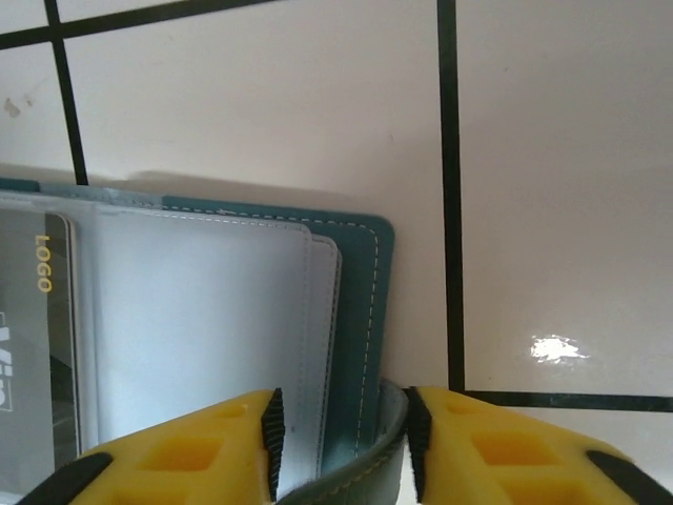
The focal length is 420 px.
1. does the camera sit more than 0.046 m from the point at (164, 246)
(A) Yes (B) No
(A)
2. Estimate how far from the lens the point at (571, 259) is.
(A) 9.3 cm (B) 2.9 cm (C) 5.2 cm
(A)
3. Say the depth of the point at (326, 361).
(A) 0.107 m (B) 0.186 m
(A)
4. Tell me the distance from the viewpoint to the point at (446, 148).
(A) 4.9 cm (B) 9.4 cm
(B)
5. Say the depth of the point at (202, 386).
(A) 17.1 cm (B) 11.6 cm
(B)
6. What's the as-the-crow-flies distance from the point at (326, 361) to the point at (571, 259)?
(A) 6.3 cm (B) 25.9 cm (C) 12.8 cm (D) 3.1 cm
(A)
